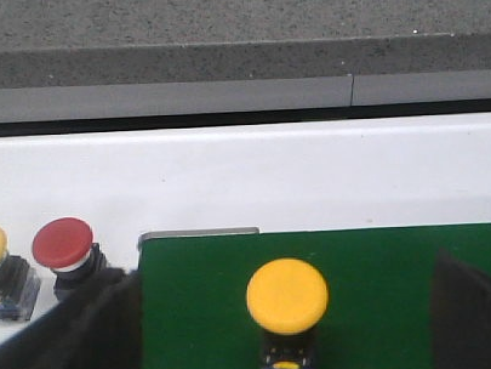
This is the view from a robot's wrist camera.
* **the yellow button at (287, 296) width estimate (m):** 0.040
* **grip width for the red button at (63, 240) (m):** 0.037
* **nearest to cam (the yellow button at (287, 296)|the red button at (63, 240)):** yellow button
